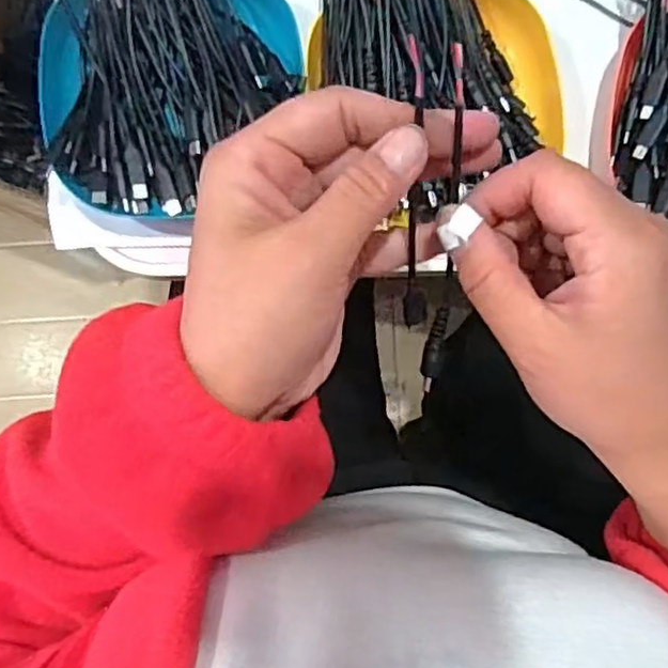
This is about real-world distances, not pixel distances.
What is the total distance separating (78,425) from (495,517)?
0.215 meters

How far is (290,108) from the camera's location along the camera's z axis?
0.803 feet

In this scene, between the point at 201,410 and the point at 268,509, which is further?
the point at 268,509

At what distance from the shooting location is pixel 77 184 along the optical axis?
1.289ft

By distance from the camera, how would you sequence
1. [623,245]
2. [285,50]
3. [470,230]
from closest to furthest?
1. [623,245]
2. [470,230]
3. [285,50]

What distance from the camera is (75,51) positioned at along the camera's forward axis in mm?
412

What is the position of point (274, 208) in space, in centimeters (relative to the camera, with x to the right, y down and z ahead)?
(-1.9, -4.0, 23.8)

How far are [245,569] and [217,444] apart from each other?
60 mm

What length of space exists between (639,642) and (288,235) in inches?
7.46

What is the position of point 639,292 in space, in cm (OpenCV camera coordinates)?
(10.1, -1.3, 22.6)

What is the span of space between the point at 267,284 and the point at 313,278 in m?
0.015

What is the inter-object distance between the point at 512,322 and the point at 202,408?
11.1 cm

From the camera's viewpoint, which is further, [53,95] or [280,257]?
[53,95]

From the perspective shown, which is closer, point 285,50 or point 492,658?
point 492,658

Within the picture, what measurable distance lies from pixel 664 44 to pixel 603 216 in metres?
0.211

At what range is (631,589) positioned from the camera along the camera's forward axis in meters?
0.268

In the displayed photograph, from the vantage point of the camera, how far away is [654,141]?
37.9 cm

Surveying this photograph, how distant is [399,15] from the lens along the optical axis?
38.5cm

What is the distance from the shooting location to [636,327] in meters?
0.229

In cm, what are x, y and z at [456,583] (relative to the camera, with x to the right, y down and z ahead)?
(4.9, 9.9, 26.9)

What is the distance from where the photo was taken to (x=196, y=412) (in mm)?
232

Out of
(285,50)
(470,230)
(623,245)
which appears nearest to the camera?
(623,245)

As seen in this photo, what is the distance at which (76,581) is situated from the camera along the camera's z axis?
0.276 meters
